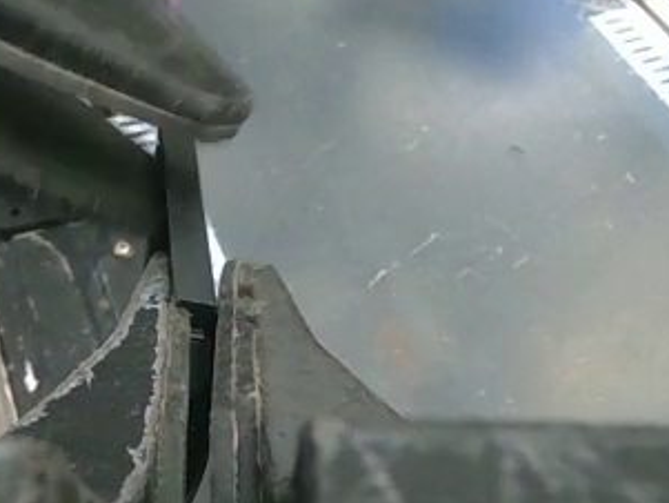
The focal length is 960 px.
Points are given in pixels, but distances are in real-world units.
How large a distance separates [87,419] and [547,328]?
489 millimetres

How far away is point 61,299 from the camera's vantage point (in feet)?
1.668

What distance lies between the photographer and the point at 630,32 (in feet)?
2.388

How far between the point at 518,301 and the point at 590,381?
0.057 m

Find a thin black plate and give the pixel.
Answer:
(187, 203)

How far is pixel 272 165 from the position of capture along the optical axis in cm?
59.1

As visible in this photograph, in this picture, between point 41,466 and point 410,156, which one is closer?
point 41,466

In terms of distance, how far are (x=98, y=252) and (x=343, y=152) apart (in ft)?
0.556

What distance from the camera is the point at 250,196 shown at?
573 millimetres

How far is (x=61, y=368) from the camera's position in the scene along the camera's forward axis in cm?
48.5

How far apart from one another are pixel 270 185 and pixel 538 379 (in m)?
0.188

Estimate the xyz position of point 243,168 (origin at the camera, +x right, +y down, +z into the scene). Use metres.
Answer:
(-0.057, -0.052, 0.586)

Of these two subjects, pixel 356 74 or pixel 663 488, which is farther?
pixel 356 74

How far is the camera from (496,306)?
55.4 centimetres

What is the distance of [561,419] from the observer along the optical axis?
1.697 ft

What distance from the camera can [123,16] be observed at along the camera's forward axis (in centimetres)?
13.2

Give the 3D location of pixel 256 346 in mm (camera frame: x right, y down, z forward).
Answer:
(-9, 10, 104)

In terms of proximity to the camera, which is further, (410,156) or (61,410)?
(410,156)
